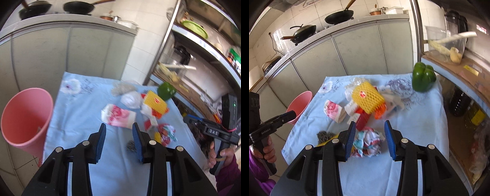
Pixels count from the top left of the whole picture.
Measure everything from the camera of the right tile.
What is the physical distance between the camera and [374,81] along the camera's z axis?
349mm

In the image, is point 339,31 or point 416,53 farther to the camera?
point 416,53

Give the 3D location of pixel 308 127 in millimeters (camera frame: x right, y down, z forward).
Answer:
(-223, 101, 272)

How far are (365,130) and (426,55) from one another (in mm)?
434

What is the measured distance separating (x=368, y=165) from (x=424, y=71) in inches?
10.49

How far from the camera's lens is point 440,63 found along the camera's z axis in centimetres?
29.0

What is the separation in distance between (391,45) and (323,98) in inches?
29.98

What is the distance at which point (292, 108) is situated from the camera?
0.42 m

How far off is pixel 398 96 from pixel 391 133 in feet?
0.67

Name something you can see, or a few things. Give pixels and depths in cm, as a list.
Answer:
- blue floral tablecloth [419, 119]: 20.6 cm

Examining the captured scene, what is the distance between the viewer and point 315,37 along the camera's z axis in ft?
1.60

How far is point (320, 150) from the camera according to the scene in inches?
2.65

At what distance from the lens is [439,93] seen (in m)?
0.23

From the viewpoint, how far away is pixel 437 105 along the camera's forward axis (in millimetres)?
207

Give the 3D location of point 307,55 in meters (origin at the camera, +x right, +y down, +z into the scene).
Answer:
(-0.498, -0.352, 0.550)

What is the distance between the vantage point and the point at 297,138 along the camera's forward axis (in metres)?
0.24

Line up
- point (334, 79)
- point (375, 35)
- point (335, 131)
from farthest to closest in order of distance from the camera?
point (375, 35) > point (334, 79) > point (335, 131)

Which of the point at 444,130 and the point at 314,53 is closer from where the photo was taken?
the point at 444,130
